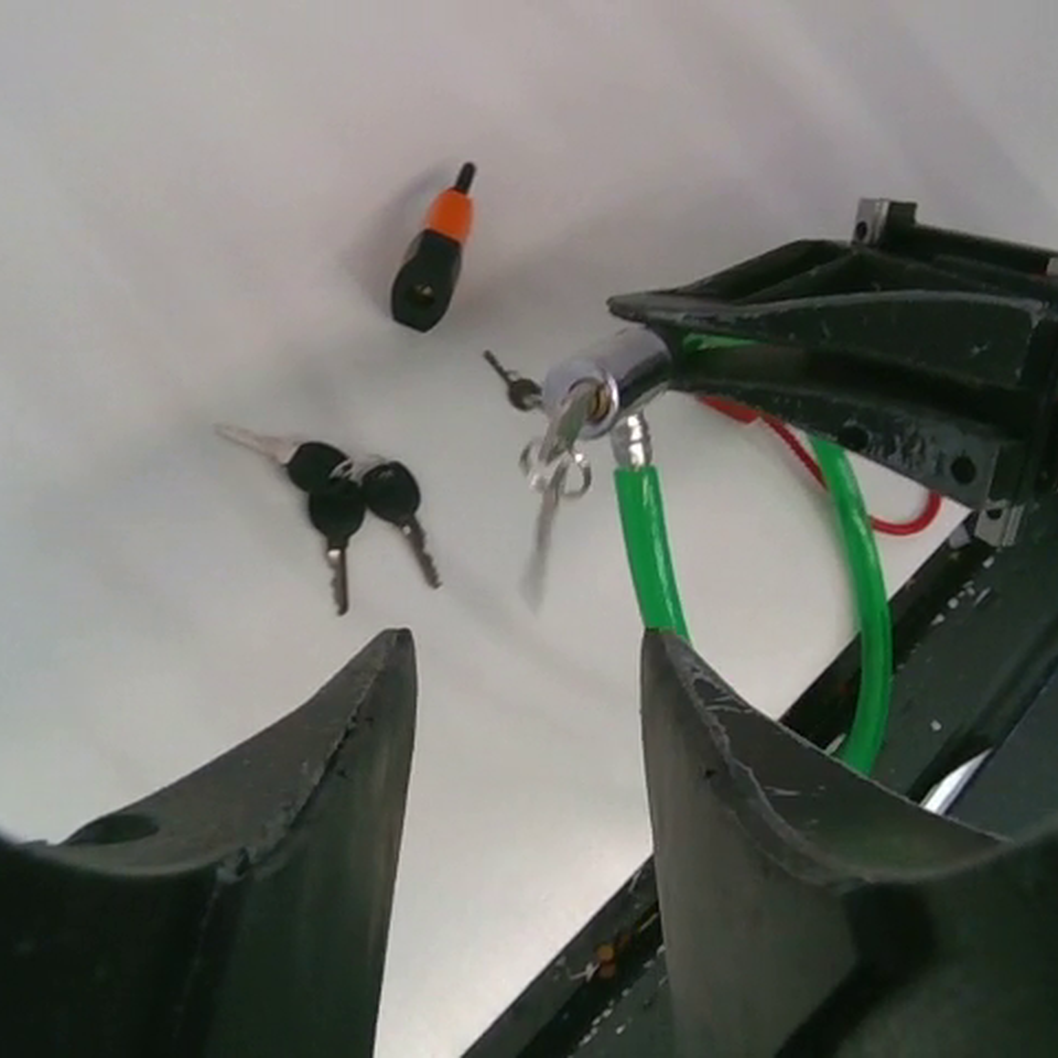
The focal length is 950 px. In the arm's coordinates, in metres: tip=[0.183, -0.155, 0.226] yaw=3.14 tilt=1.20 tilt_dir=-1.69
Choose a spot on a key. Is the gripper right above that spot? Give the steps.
Key: pixel (389, 486)
Going straight down, the gripper lands at: (358, 745)
Error right in the image ≈ 0.005 m
Error up in the image ≈ 0.100 m
Image right, in the arm's axes = (cos(yaw), sin(yaw)) = (cos(3.14), sin(3.14)) = (-1.000, 0.002)
Image up, in the arm's axes = (-sin(yaw), cos(yaw)) = (-0.002, -1.000)
Move = error right * image right + error up * image up = 0.005 * (-1.000, 0.002) + 0.100 * (-0.002, -1.000) = (-0.005, -0.100) m
Target = tip + move = (0.183, -0.155) + (-0.005, -0.100) = (0.178, -0.255) m
Length of the move = sqrt((-0.005)^2 + (-0.100)^2) = 0.100 m
Lined up (within 0.02 m)? 0.100 >= 0.02, so no
